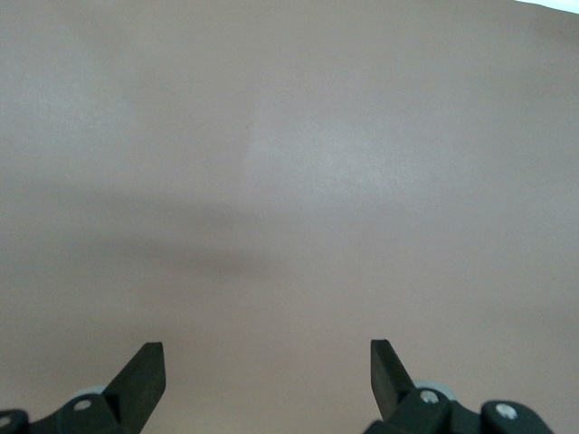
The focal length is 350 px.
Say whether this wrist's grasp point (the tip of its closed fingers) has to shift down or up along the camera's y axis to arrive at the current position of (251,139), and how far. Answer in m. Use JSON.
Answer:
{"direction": "up", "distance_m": 0.190}

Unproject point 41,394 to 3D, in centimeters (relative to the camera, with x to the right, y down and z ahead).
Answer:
(-44.4, 31.2, 61.5)

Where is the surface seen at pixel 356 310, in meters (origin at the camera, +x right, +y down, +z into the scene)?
(0.114, 0.162, 0.614)

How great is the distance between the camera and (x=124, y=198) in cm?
58.6

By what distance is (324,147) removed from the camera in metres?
0.585

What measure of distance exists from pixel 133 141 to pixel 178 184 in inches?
4.04

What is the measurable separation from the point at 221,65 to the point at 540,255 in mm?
638

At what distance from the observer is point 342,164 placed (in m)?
0.589

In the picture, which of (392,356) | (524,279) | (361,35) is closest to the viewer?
(392,356)

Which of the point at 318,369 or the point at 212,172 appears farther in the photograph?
the point at 318,369

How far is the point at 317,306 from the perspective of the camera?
0.612 metres

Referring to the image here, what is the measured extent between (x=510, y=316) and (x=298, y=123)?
506 millimetres

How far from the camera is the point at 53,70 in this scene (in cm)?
56.5

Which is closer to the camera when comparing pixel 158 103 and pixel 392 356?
pixel 392 356

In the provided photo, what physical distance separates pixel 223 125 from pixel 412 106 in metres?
0.314

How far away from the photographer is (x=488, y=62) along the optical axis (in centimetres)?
57.7

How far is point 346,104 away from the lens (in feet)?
1.899

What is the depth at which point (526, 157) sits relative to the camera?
59.3cm

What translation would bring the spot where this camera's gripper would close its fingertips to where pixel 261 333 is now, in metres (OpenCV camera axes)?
(-0.042, 0.142, 0.450)

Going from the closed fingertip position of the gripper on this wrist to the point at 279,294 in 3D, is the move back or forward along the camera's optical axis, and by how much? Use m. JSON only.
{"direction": "forward", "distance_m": 0.445}

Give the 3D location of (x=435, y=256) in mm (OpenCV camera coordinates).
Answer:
(250, 66, 608)

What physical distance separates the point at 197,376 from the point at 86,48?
584 millimetres

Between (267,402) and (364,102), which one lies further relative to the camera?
(267,402)

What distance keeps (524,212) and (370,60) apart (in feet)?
1.220

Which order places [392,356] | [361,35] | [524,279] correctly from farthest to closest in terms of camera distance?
[524,279] > [361,35] > [392,356]

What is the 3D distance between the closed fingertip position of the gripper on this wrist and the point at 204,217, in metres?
0.454

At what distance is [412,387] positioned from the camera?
115 mm
